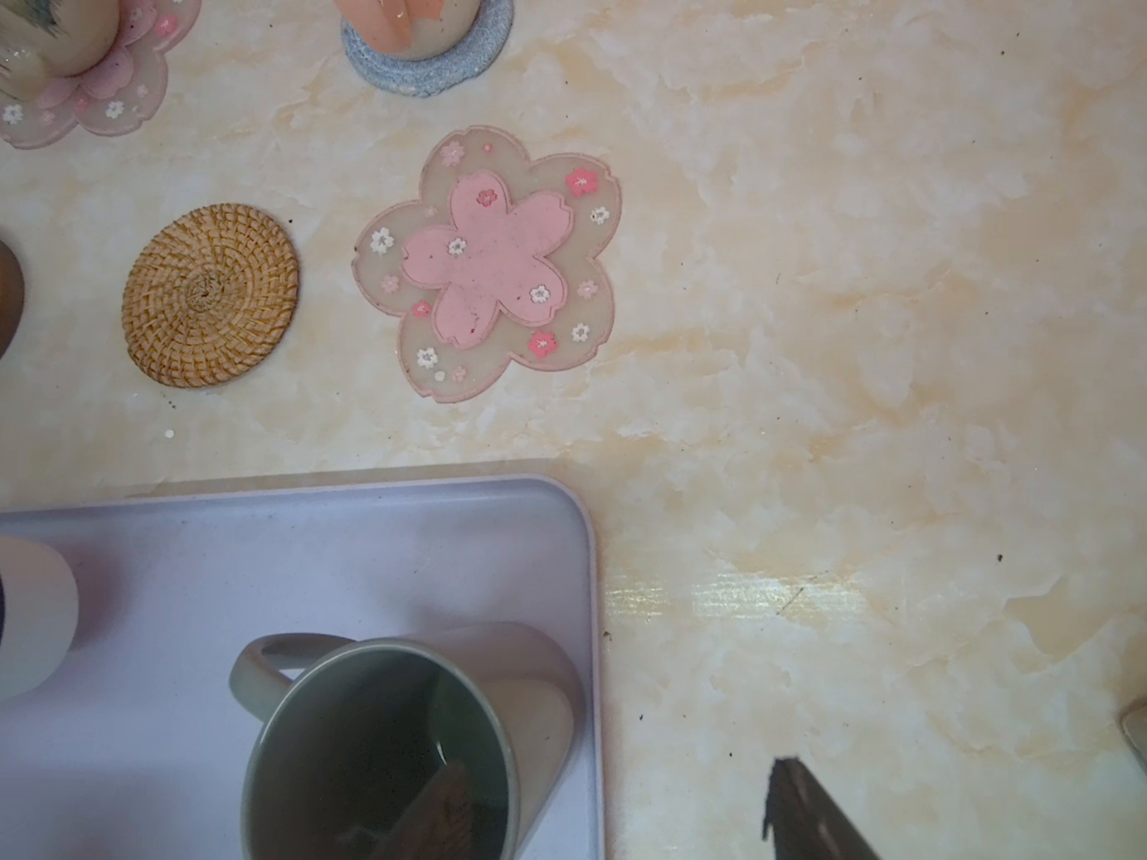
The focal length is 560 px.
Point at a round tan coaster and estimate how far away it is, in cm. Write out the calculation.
Location: (215, 278)
Edge pixels: (210, 206), (210, 385)
Size in the image = 385 - 206 = 179 px
Actual size ≈ 10.7 cm
Distance = focal length · actual size / size in the image = 560 · 10.7 / 179 = 33.5 cm
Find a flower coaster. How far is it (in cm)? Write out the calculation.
Location: (474, 260)
Edge pixels: (364, 294), (618, 218)
Size in the image = √((618 - 364)² + (294 - 218)²) = 265 px
Actual size ≈ 14.8 cm
Distance = focal length · actual size / size in the image = 560 · 14.8 / 265 = 31.3 cm
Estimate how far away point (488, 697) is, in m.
0.15
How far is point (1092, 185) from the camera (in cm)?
28.2
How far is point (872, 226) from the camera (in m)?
0.29
